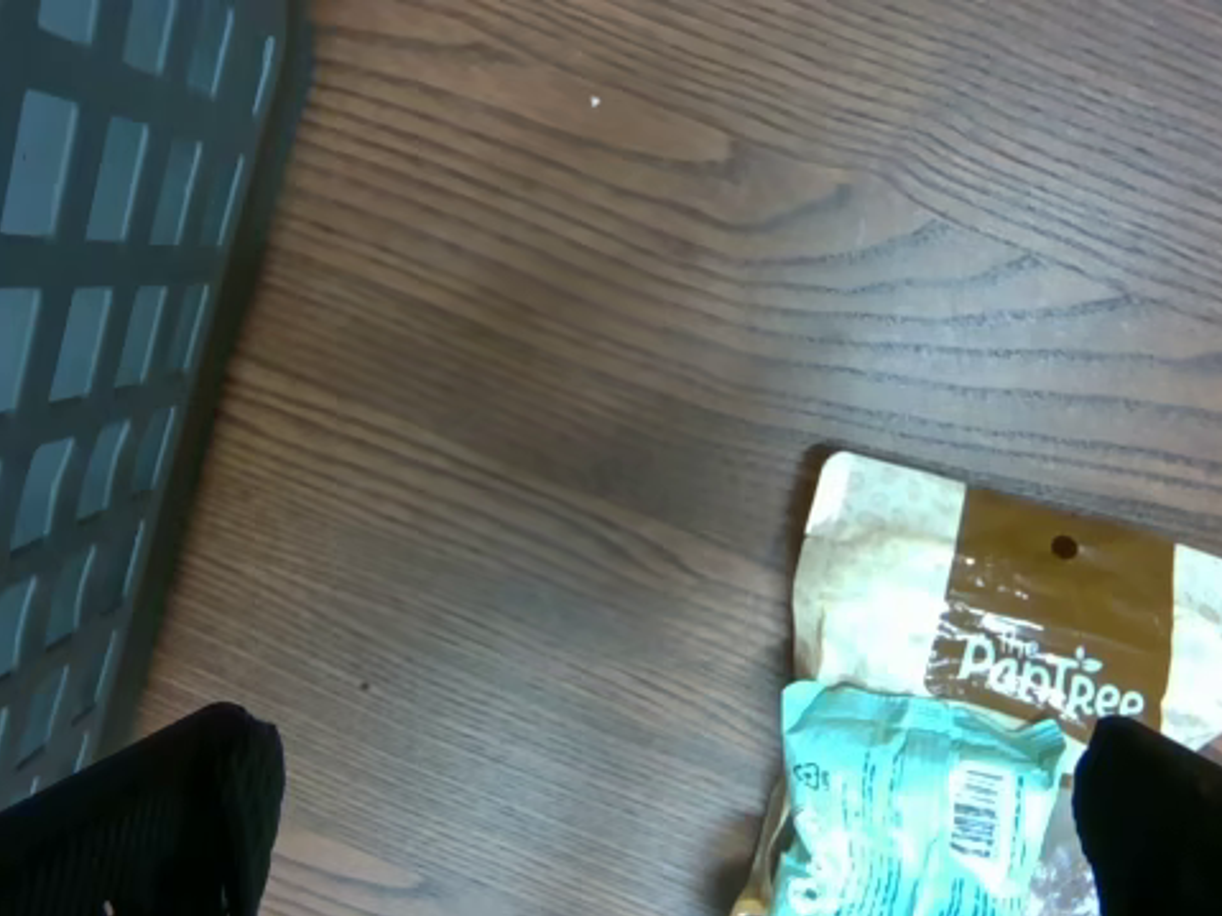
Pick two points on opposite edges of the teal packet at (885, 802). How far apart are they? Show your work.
True size: about 7.4 cm
Edge pixels: (790, 799), (1050, 809)
Size in the image = sqrt((1050 - 790)^2 + (809 - 799)^2) = 260 px
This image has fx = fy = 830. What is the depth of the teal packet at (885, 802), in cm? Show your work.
Depth = focal length * true size / size in the image = 830 * 7.4 / 260 = 23.6 cm
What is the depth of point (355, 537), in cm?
28.6
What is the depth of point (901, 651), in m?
0.25
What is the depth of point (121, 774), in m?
0.07
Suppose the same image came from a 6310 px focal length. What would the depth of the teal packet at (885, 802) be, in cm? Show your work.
Depth = focal length * true size / size in the image = 6310 * 7.4 / 260 = 179.6 cm
